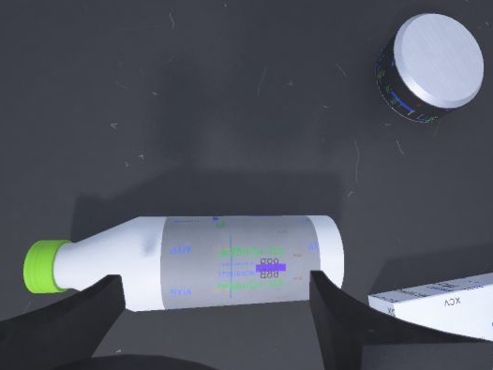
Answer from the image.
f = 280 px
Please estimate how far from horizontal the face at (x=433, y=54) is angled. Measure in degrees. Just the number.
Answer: 0
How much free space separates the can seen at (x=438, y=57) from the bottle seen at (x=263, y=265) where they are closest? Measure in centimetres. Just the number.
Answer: 12.7
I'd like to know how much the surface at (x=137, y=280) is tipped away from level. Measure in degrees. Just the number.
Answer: 17
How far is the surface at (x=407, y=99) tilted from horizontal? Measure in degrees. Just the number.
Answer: 90
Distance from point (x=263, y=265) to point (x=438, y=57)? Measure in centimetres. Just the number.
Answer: 22.1
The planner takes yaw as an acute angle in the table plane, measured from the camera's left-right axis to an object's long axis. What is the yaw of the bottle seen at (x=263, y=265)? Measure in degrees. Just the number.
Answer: 1
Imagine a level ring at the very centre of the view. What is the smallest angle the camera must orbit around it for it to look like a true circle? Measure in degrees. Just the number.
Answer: 14
